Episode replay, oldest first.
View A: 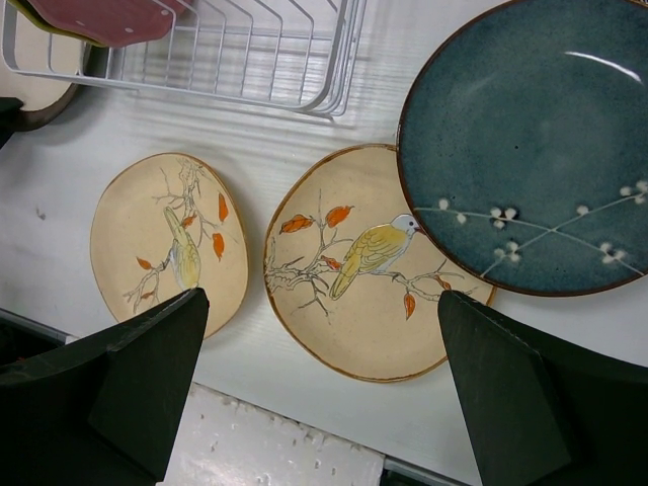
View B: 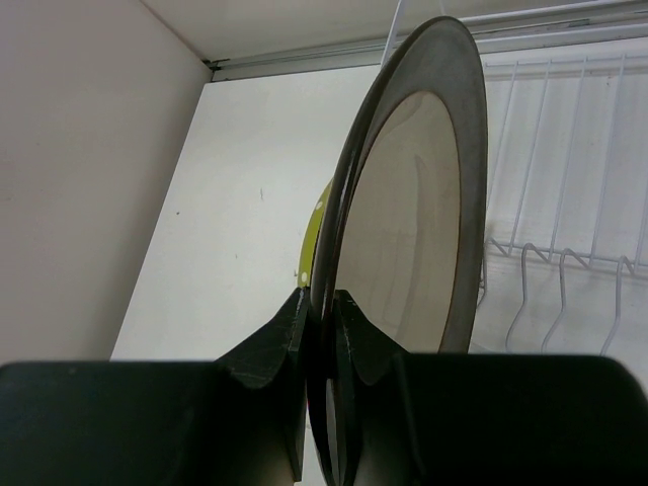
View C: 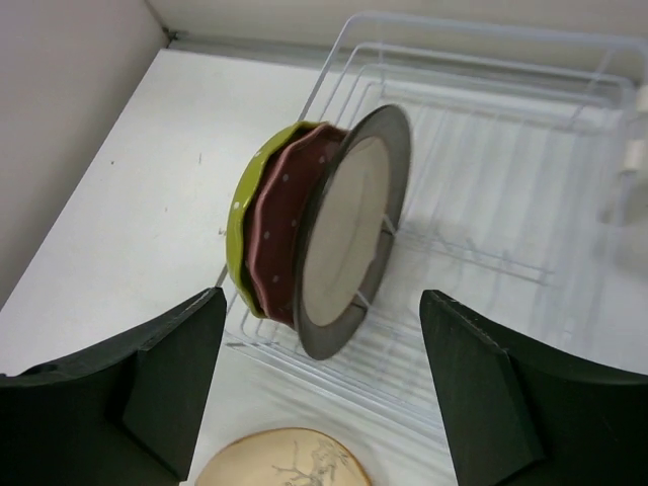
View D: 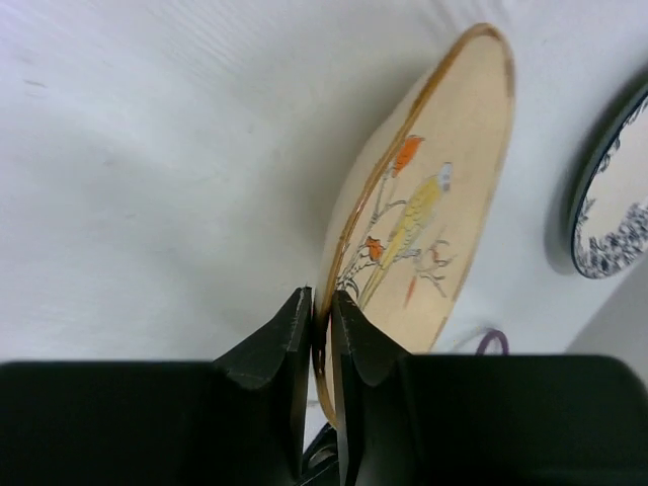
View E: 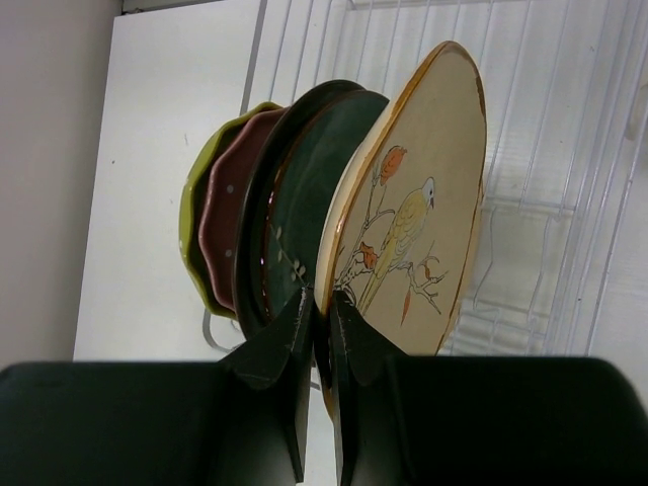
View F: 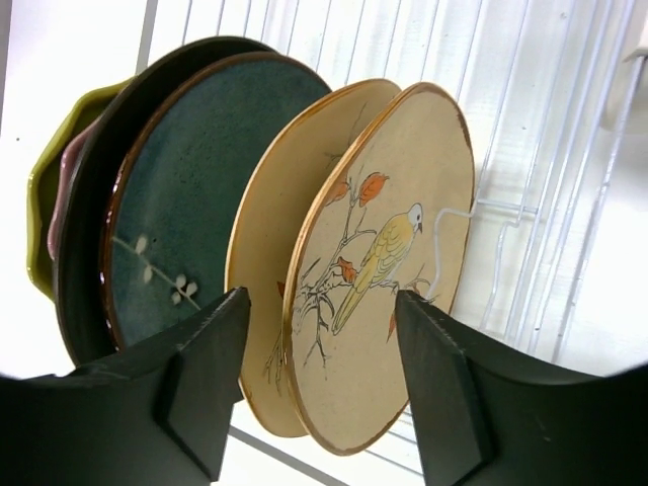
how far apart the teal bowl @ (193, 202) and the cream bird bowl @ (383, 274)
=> roughly 10.2 cm
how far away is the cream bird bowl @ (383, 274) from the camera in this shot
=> Looks like 20.4 cm.
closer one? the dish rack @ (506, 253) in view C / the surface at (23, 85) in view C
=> The dish rack @ (506, 253) in view C is closest.
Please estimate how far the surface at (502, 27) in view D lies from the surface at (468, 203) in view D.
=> ~9.6 cm
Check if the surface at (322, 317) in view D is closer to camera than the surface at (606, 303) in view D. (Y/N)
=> Y.
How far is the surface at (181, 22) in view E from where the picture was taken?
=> Looks like 57.3 cm.
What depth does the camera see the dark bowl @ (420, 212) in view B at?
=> Looks like 21.6 cm.
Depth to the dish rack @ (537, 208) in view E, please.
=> The depth is 35.8 cm.
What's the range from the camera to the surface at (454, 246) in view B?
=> Close to 26.5 cm.
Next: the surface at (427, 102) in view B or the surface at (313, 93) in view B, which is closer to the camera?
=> the surface at (427, 102) in view B
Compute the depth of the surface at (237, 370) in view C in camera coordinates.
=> Looks like 45.8 cm.
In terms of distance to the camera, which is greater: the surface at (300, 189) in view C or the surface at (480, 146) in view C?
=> That would be the surface at (480, 146) in view C.
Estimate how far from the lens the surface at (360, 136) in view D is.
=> Looks like 20.4 cm.
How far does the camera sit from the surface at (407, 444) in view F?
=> 32.7 cm.
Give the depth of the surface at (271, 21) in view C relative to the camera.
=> It's 62.6 cm away.
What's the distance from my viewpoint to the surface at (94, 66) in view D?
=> The camera is 13.5 cm from the surface at (94, 66) in view D.
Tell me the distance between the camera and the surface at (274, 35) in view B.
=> Somewhere near 59.9 cm.
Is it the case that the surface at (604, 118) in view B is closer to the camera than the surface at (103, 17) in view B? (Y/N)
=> Y.
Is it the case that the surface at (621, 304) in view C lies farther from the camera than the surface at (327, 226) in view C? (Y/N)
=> Y.
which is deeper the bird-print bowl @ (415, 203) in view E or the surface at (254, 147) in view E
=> The surface at (254, 147) in view E lies farther out.
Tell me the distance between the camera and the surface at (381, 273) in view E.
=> That's 18.6 cm.
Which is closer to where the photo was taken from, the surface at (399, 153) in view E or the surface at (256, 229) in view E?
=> Should be the surface at (399, 153) in view E.
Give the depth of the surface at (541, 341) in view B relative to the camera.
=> Roughly 34.0 cm.
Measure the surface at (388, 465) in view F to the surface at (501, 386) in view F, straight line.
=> It's about 32.0 cm.
